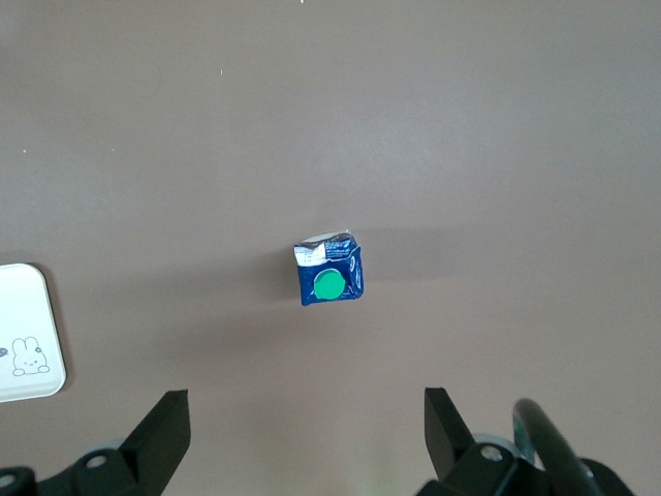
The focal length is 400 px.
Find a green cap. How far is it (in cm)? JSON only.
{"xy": [328, 281], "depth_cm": 42.7}
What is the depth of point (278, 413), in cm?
65.9
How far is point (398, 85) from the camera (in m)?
0.59
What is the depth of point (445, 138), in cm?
60.3
